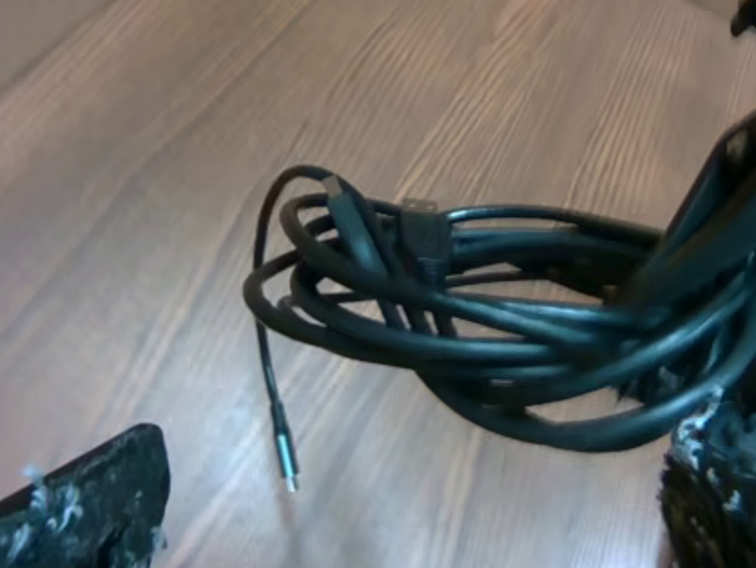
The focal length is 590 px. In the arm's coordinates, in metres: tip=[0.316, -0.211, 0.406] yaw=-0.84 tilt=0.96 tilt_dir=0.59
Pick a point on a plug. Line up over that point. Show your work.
Plug: pixel (287, 461)
Where the gripper would land: (314, 538)
Offset right in the picture ~ -0.026 m
Offset up in the picture ~ 0.056 m
Picture right, in the arm's axes = (cos(yaw), sin(yaw)) = (cos(-0.84), sin(-0.84)) = (0.667, -0.745)
Picture up, in the arm's axes = (-sin(yaw), cos(yaw)) = (0.745, 0.667)
Move = offset right * picture right + offset up * picture up = -0.026 * (0.667, -0.745) + 0.056 * (0.745, 0.667) = (0.024, 0.057) m
Goal = tip + move = (0.316, -0.211) + (0.024, 0.057) = (0.340, -0.154) m
Distance to move = sqrt(0.024**2 + 0.057**2) = 0.062 m
Lined up to begin with (within 0.02 m)? 0.062 >= 0.02, so no
